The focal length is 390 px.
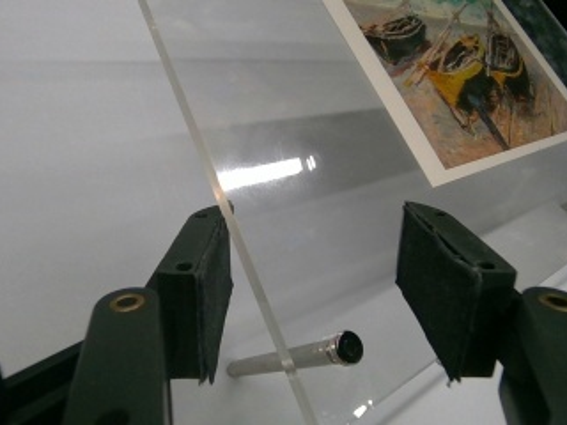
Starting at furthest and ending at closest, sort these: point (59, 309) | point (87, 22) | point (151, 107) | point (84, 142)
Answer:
point (87, 22), point (151, 107), point (84, 142), point (59, 309)

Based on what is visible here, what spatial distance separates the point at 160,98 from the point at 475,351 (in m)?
0.210

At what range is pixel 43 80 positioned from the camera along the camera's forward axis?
20.1cm

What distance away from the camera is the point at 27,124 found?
0.179 meters

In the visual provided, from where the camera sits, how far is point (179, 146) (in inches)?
8.13

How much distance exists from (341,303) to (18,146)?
16.4 centimetres

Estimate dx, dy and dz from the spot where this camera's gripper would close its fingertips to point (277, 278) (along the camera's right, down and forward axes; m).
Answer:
(-0.010, 0.022, 0.058)

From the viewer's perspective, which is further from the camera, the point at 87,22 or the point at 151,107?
the point at 87,22

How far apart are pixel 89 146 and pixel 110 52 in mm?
86

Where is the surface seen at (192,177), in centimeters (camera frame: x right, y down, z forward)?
(-4.7, -1.8, 19.6)

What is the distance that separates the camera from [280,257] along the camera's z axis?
17.6 cm

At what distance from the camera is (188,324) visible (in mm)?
73

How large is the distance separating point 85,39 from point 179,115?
0.082 metres

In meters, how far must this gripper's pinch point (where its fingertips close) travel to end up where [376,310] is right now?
0.089

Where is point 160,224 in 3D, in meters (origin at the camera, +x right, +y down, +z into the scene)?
(-0.055, 0.005, 0.172)

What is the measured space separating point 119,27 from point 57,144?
0.394 feet

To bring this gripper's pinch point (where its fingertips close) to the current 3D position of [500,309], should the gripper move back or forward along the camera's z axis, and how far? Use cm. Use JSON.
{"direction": "back", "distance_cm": 4.4}

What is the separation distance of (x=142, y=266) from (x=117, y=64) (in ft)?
0.463

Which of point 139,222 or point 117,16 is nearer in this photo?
point 139,222

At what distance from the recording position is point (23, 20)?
0.741 feet

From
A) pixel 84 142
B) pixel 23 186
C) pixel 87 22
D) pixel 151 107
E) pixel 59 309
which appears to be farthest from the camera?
pixel 87 22

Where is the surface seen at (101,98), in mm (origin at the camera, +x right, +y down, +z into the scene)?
(-100, -63, 208)

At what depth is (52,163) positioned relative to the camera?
0.171m

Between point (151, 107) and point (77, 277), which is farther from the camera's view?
point (151, 107)

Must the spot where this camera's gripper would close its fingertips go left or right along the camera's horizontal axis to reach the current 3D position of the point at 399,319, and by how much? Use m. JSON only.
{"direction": "right", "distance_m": 0.049}

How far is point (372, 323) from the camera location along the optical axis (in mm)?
180

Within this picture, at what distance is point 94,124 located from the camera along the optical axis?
194 millimetres
